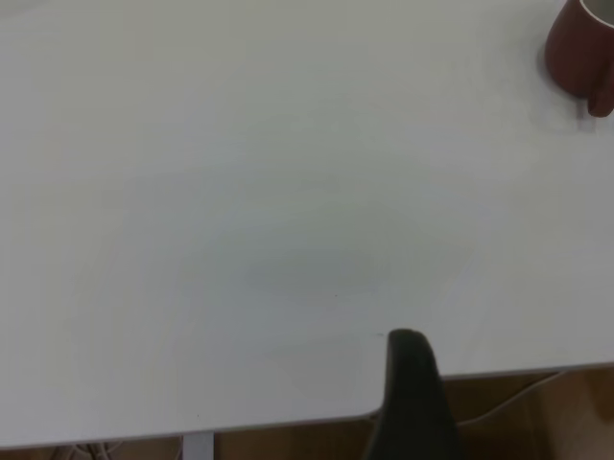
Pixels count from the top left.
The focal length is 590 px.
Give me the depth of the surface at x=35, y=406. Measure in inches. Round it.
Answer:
18 in
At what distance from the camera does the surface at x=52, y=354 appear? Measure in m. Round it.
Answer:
0.47 m
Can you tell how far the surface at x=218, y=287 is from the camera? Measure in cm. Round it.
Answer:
50 cm
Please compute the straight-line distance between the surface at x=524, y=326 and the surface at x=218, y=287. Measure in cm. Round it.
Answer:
25 cm
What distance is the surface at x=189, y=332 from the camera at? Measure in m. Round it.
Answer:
0.48 m
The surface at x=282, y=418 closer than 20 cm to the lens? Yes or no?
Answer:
no
